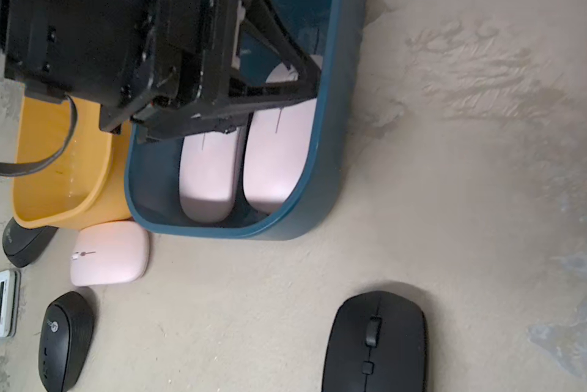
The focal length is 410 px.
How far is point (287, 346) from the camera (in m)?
0.291
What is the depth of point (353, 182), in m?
0.282
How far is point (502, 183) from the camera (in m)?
0.231
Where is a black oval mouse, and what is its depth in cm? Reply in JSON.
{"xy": [68, 324], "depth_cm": 40.1}
